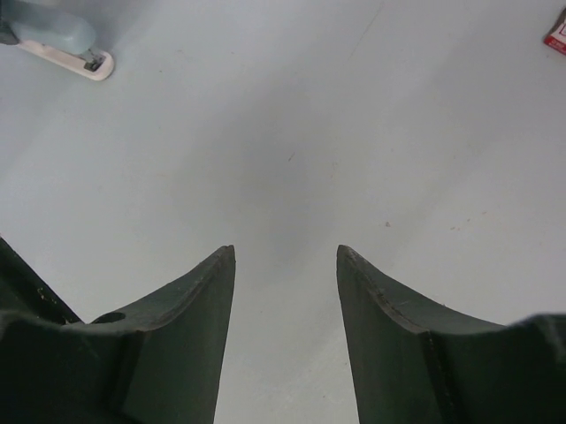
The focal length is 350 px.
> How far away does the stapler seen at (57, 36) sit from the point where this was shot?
0.28 metres.
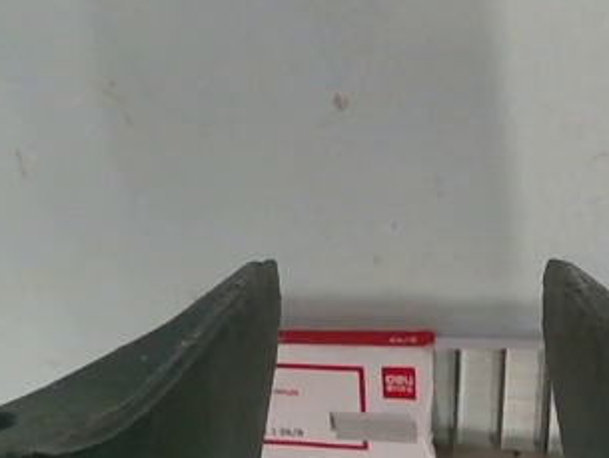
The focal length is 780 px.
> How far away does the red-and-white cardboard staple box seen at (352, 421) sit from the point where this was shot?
0.23 metres.
